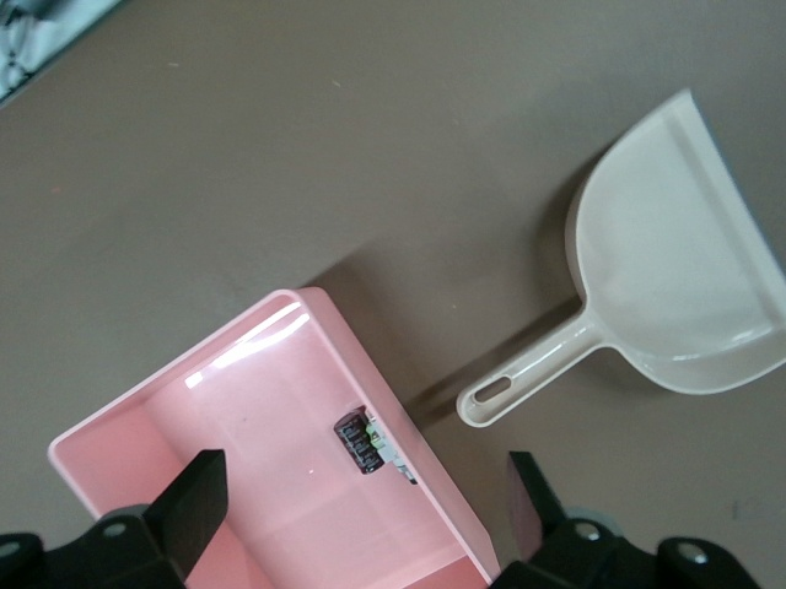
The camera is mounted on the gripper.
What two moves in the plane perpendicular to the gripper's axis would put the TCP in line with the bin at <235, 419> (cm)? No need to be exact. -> 15 cm to the left / 8 cm down
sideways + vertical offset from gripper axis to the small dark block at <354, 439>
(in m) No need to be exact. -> 0.03 m to the left / 0.09 m down
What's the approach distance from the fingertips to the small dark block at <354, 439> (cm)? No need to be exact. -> 26 cm
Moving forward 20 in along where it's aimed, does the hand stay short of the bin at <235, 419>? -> nope
